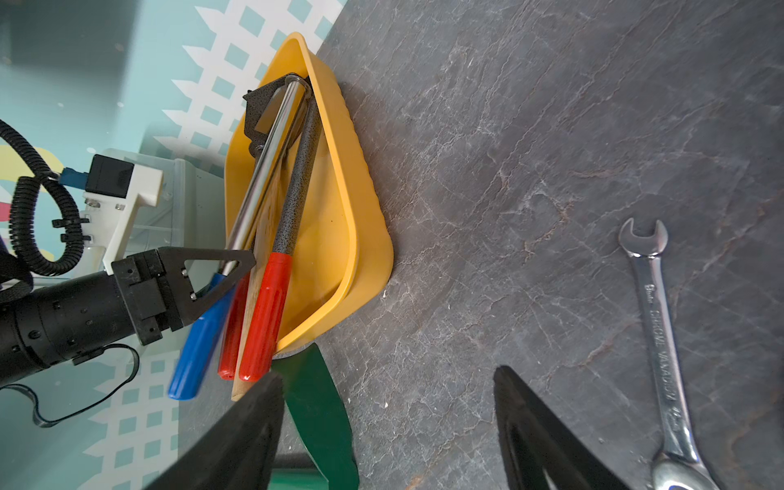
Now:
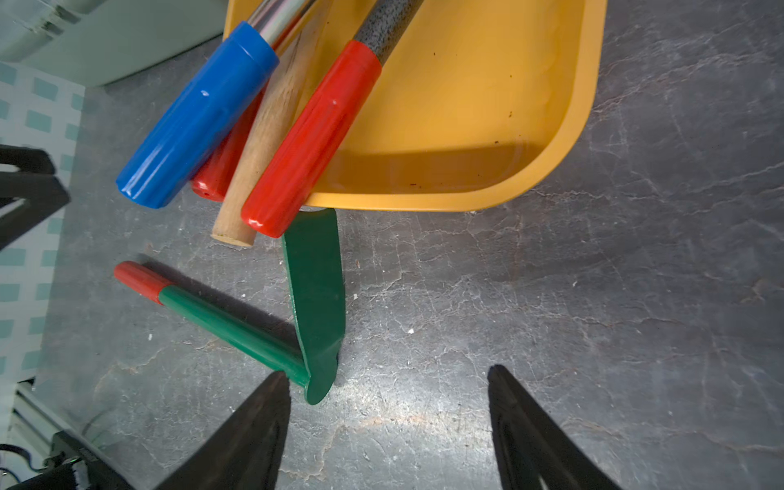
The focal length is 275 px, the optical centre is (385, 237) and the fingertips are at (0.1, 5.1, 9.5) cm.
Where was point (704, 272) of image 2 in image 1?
[500, 256]
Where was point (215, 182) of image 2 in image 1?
[231, 366]
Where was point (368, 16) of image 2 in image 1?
[275, 238]
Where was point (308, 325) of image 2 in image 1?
[313, 439]
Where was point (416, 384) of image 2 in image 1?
[404, 448]
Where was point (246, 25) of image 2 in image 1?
[216, 274]
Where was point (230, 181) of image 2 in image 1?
[237, 360]
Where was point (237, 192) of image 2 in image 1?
[238, 365]
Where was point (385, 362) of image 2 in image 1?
[382, 443]
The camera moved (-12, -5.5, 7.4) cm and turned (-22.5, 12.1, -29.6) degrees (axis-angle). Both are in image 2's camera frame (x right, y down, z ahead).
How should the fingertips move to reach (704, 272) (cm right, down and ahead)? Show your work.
In image 1: (500, 256)
Lens distortion: small
Corrected for the turn = (500, 256) rotated by (22.5, -12.1, 29.6) degrees = (443, 190)
Shift in x = 443 − 704 = -261 px
Pixels from centre = 443 − 385 = 58 px
Depth = (focal length × move right − pixels from centre × move ahead) ÷ shift = (275 × (-12) − 58 × 7.4) ÷ (-261) = (-3300 − 429.2) ÷ (-261) = -3729.2 ÷ (-261) = 14.3 cm
Right of the camera = (x − centre x) × depth ÷ focal length = (704 − 385) × 14.3 ÷ 275 = 16.6 cm
Down from the camera = (y − centre y) × depth ÷ focal length = (272 − 237) × 14.3 ÷ 275 = 1.8 cm
Offset = (right, down, depth) − fingertips = (16.6, 1.8, 14.3) − (0.1, 5.1, 9.5) = (16.5, -3.3, 4.8) cm
Between the fingers? no
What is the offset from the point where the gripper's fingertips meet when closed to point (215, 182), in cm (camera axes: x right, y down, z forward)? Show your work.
In image 1: (231, 366)
Lens distortion: small
Corrected for the turn = (231, 366) rotated by (22.5, -12.1, 29.6) degrees = (132, 148)
Shift in x = 132 − 215 = -83 px
Pixels from centre = 132 − 385 = -253 px
Depth = (focal length × move right − pixels from centre × move ahead) ÷ shift = (275 × (-12) − (-253) × 7.4) ÷ (-83) = (-3300 − (-1872.2)) ÷ (-83) = -1427.8 ÷ (-83) = 17.2 cm
Right of the camera ≈ -10.6 cm
Down from the camera ≈ -3.2 cm
Offset = (right, down, depth) − fingertips = (-10.6, -3.2, 17.2) − (0.1, 5.1, 9.5) = (-10.7, -8.3, 7.7) cm
Between the fingers? no
